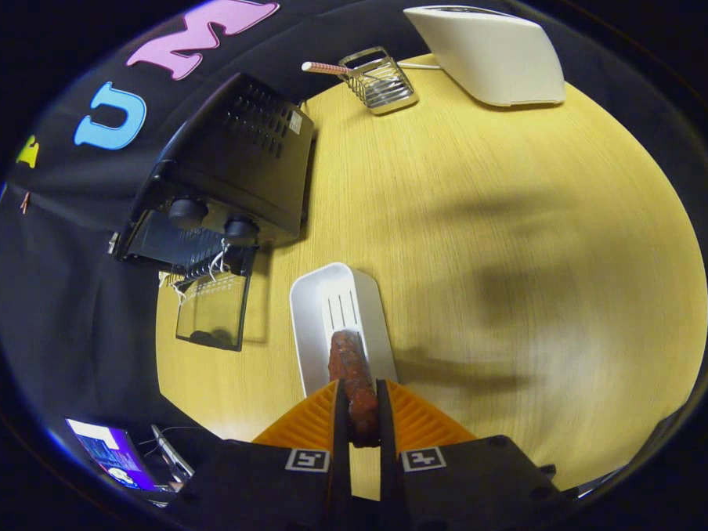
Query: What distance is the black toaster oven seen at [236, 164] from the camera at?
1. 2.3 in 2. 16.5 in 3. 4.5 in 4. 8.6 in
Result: 4
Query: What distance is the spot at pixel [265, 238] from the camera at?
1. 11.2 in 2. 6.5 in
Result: 1
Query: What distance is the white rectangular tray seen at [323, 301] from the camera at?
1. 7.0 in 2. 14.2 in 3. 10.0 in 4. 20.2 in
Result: 3
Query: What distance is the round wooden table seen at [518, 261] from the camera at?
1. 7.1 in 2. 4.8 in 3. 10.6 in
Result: 1
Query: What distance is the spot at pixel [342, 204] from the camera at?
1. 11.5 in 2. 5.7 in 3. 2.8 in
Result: 1
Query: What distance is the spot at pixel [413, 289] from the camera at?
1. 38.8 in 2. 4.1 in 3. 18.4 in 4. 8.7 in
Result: 4
